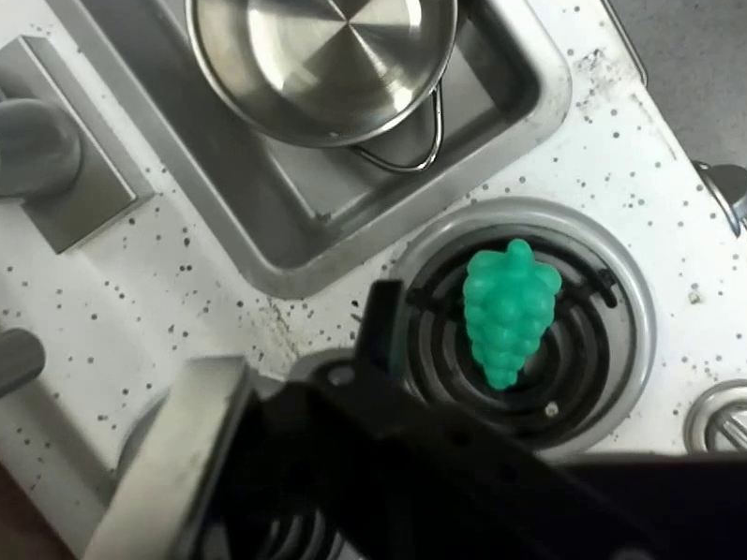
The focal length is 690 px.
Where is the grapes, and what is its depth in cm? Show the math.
Position in the image: (514, 312)
Edge pixels: (461, 302), (551, 326)
Apparent span = sqrt((551 - 461)^2 + (326 - 302)^2) = 93 px
True span: about 3.7 cm
Depth = focal length * true span / apparent span = 690 * 3.7 / 93 = 27.5 cm
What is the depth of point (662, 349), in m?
0.33
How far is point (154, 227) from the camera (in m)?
0.34
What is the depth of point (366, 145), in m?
0.35
